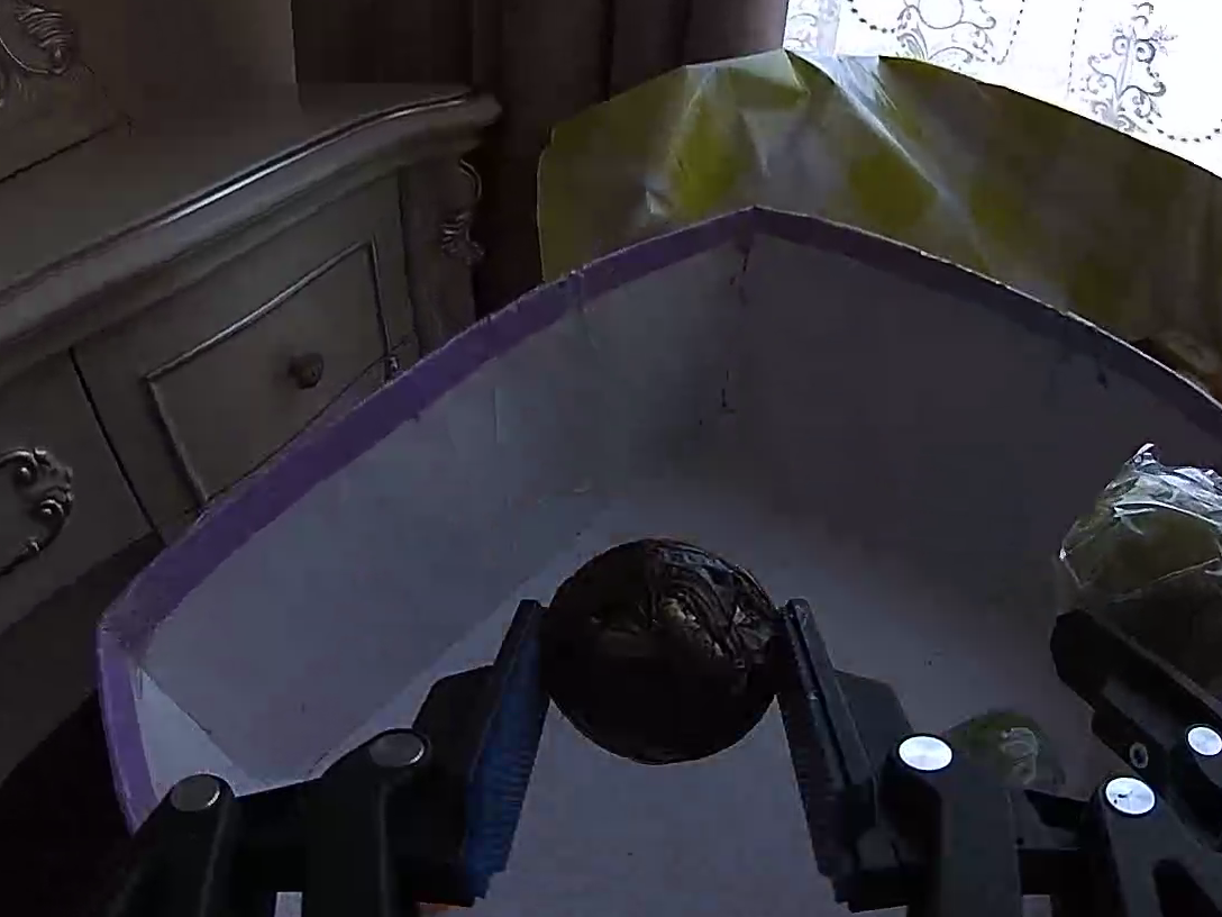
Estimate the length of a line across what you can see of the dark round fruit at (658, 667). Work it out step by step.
Real size ≈ 3.9 cm
Edge pixels: (655, 765), (664, 538)
Apparent size = √((664 - 655)² + (765 - 538)²) = 227 px
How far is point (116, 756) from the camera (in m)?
0.097
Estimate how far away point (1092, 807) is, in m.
0.065
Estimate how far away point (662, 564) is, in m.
0.116
